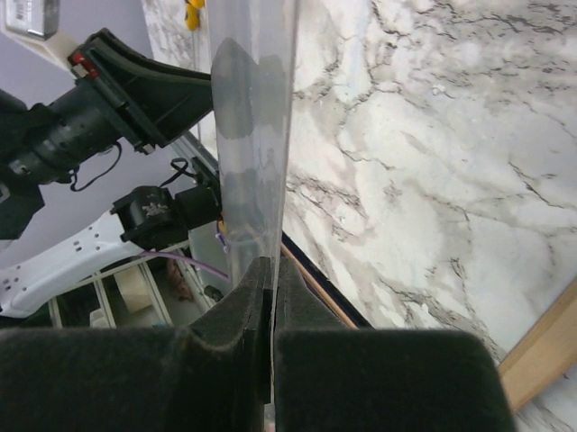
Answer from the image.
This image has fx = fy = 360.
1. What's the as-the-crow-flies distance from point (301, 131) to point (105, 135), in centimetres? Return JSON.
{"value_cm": 18.0}
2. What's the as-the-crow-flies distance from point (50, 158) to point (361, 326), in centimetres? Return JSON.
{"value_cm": 32.7}
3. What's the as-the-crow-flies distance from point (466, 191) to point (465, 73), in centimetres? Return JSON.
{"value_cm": 5.9}
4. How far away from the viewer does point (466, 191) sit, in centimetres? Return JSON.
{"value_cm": 18.5}
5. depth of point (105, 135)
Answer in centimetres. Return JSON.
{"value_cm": 32.0}
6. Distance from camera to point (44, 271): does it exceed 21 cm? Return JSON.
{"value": true}
